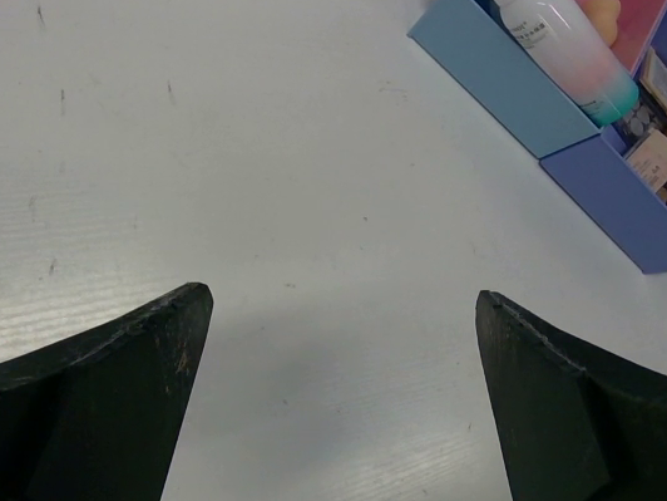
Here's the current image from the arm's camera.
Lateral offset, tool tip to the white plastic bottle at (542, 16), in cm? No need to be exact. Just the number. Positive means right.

+13

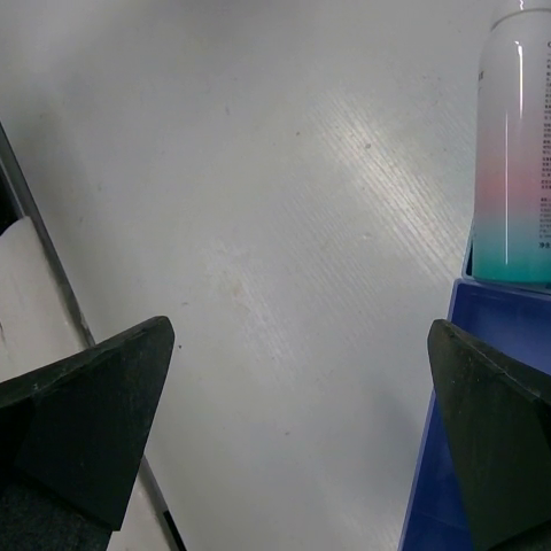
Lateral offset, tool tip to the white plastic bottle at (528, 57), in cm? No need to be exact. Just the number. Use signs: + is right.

+10

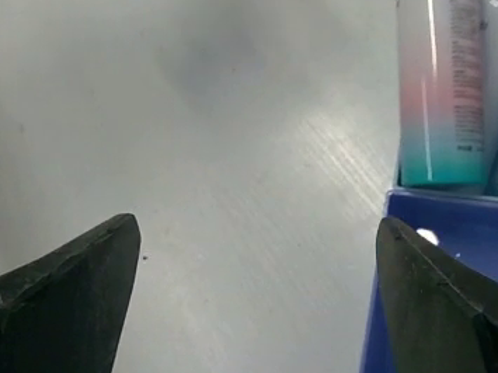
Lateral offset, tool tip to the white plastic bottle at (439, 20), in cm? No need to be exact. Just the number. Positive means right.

+9

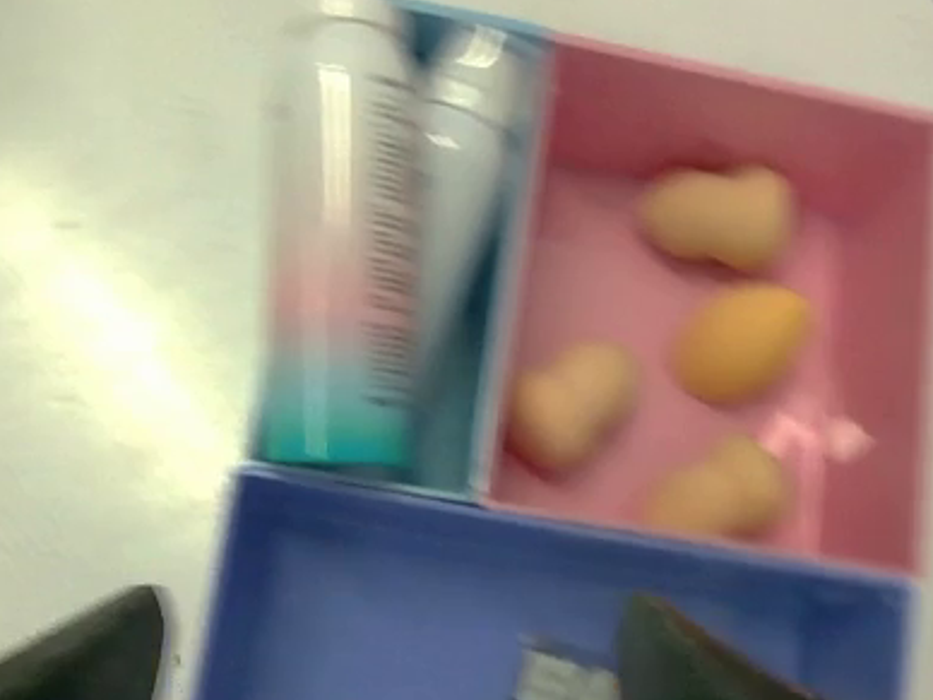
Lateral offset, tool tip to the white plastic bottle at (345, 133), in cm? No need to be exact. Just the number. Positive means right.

-2

